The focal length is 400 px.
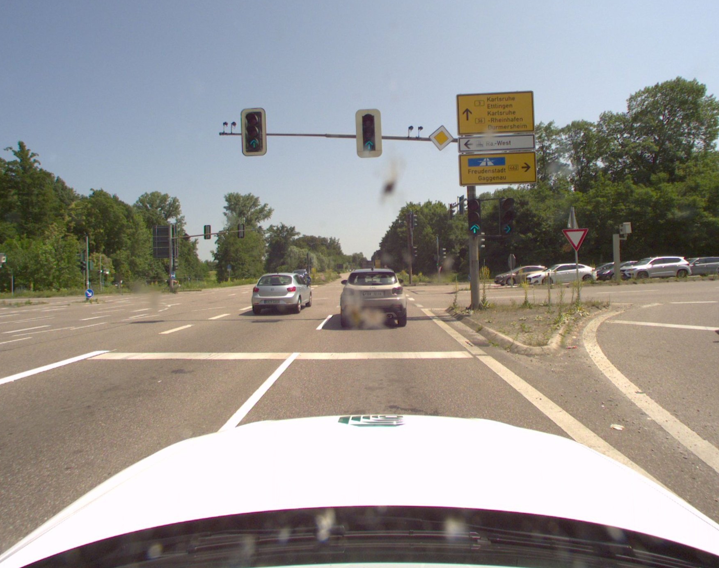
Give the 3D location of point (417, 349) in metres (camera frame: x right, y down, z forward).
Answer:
(1.11, 1.21, 7.56)

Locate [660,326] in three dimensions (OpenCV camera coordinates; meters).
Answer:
(7.12, 0.97, 9.36)

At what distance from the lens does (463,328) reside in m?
10.1

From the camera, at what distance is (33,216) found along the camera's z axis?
59047mm

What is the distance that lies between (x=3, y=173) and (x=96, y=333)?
2671 inches

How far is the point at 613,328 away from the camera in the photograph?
922 centimetres

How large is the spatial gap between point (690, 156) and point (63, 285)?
79628 mm

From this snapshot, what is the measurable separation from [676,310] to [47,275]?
194 feet

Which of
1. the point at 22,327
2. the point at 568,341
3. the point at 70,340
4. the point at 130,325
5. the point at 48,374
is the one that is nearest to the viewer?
the point at 48,374

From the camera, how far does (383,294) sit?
33.0ft

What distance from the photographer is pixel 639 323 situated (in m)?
9.78

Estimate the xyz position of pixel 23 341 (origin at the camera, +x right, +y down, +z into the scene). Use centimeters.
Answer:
(-783, 130, 949)

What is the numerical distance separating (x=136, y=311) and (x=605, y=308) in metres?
18.5

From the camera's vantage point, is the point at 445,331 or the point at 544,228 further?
the point at 544,228

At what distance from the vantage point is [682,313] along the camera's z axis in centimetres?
1133

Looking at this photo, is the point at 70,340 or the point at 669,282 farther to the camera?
the point at 669,282

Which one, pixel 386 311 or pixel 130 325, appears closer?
pixel 386 311

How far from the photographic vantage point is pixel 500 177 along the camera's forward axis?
12244 mm

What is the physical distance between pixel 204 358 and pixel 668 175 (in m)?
54.0

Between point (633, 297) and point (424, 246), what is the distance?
47.9 m

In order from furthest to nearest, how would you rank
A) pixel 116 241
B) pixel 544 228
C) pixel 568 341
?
pixel 116 241 → pixel 544 228 → pixel 568 341

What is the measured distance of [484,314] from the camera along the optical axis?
37.5 ft

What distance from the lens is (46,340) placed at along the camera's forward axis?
9267 millimetres
